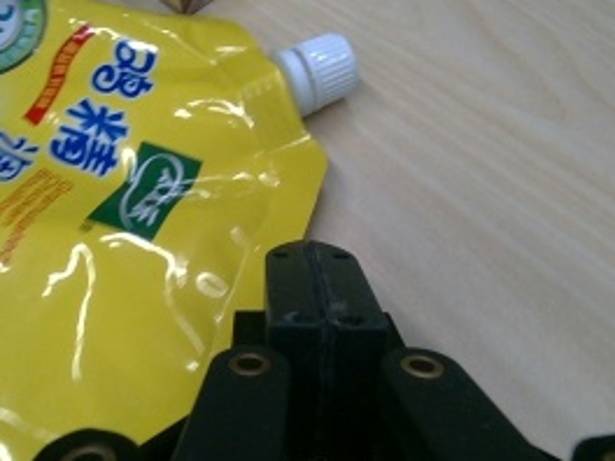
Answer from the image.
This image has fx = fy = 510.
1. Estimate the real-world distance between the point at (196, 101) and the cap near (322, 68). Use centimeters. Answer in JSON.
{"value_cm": 4}
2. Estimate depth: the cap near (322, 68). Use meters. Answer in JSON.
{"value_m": 0.15}
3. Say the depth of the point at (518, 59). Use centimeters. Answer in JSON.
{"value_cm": 18}
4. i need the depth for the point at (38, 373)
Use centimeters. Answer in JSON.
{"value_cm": 11}
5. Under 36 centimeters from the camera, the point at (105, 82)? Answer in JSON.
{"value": true}
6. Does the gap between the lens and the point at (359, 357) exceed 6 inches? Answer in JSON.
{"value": false}
